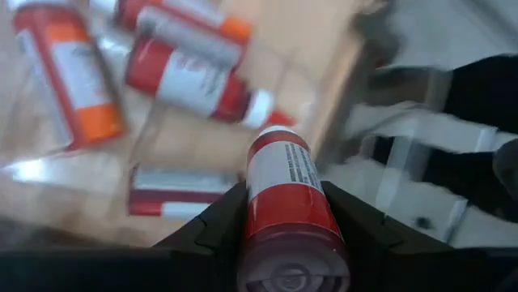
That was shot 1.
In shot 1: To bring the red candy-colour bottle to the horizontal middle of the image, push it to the right.
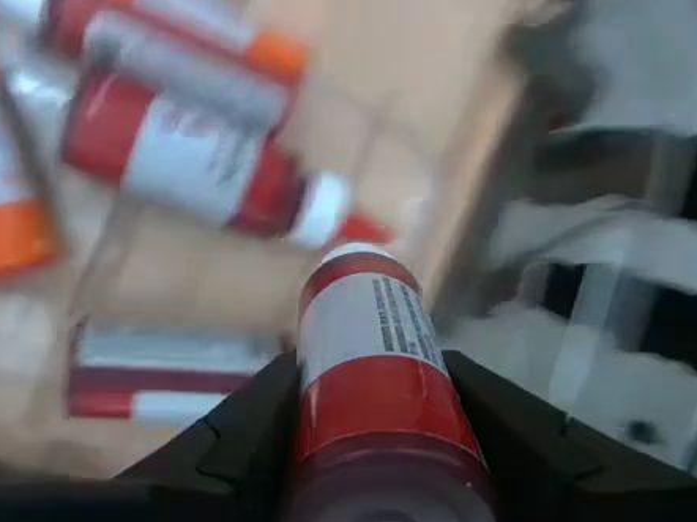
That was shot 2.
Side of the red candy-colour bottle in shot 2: left.
